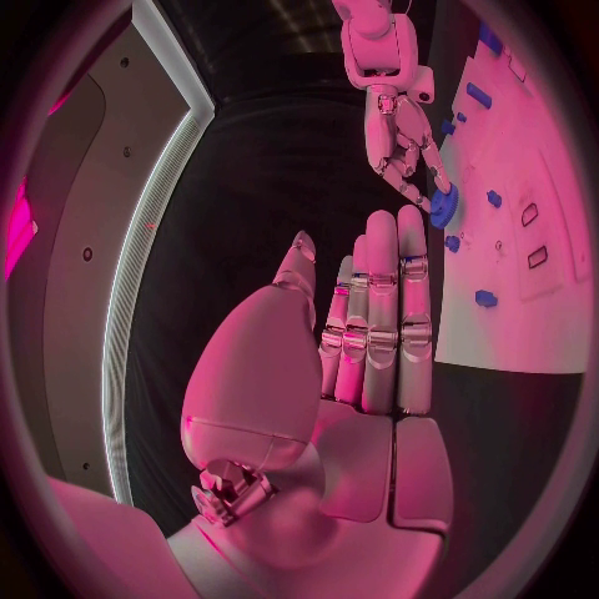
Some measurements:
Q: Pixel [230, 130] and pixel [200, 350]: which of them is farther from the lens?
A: pixel [230, 130]
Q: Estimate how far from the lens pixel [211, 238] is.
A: 794 millimeters
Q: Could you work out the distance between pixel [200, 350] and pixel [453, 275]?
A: 918 millimeters
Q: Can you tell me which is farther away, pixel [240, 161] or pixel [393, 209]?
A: pixel [240, 161]
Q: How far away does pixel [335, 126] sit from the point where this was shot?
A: 687 millimeters
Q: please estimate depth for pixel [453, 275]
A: 226 millimeters
